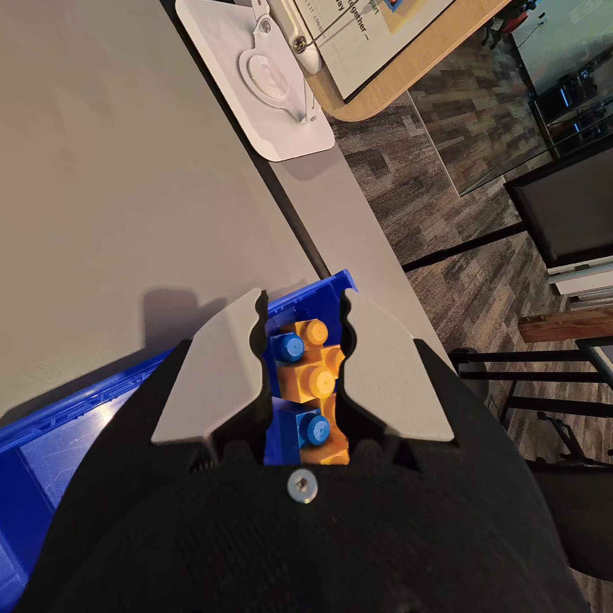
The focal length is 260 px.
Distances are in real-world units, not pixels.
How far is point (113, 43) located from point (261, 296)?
1.196ft

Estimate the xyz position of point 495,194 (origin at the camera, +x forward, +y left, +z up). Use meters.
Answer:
(2.808, -2.065, 1.222)

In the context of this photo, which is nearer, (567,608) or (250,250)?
(567,608)

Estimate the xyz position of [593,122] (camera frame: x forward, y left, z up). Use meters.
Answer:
(4.160, -4.646, 2.972)

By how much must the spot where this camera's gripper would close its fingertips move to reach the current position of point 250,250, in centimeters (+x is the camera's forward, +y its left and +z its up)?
(16.8, 6.7, 6.2)

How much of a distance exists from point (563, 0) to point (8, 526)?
737.5cm

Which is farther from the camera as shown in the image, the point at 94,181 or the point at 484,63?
the point at 484,63

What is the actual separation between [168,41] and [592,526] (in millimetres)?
1435

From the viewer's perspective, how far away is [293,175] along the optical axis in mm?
373

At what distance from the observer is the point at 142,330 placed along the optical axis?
0.24m

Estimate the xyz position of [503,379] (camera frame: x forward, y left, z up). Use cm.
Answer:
(154.4, -118.2, -43.6)

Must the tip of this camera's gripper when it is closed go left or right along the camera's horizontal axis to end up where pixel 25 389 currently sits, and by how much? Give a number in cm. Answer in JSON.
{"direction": "left", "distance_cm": 21.0}

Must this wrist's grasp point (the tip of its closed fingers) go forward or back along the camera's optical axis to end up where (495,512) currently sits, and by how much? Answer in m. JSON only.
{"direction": "back", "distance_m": 0.095}

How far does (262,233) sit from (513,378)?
1.80 metres

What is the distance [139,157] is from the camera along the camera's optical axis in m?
0.27

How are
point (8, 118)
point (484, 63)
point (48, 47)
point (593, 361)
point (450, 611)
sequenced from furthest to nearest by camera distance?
point (484, 63) → point (593, 361) → point (48, 47) → point (8, 118) → point (450, 611)

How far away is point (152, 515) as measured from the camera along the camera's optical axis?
0.05 meters

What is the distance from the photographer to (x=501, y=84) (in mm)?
3826

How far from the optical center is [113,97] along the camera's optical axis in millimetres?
263

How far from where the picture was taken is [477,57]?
3455 millimetres

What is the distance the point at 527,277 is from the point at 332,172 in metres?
3.36

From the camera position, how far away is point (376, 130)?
1.81 metres

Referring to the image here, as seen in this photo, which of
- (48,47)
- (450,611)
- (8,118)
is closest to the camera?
(450,611)

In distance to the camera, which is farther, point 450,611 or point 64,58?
point 64,58

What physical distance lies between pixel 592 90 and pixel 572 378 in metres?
5.67

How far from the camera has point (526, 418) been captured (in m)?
2.14

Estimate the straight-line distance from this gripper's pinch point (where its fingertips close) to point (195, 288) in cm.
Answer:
17.2
